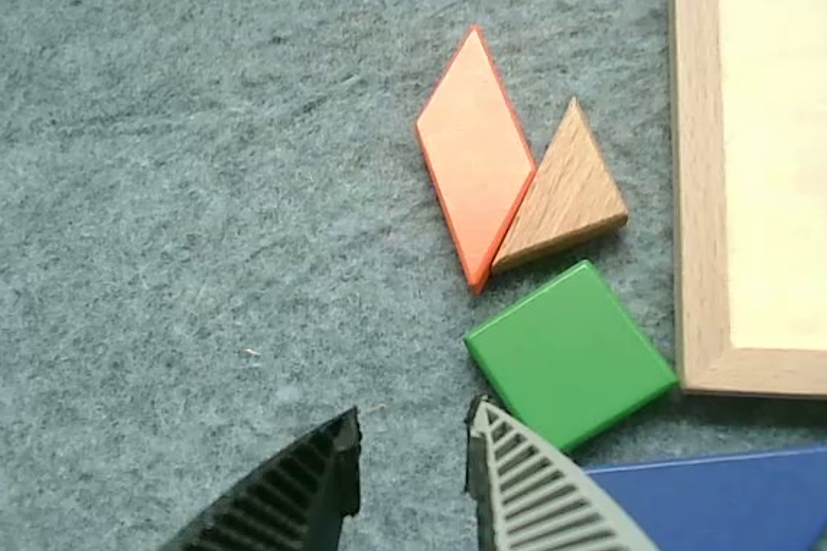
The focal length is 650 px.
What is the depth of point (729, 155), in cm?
15.8
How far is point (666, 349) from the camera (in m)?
0.154
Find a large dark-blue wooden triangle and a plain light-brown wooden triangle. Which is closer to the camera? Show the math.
Large dark-blue wooden triangle: at (713, 514), depth ≈ 13.5 cm
Plain light-brown wooden triangle: at (562, 204), depth ≈ 15.8 cm
Comparison: 13.5 < 15.8
Closer: large dark-blue wooden triangle
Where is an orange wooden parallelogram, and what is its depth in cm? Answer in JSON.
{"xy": [475, 152], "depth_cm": 16.6}
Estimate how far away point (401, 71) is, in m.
0.188
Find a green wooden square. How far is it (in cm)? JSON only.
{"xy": [569, 355], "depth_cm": 14.9}
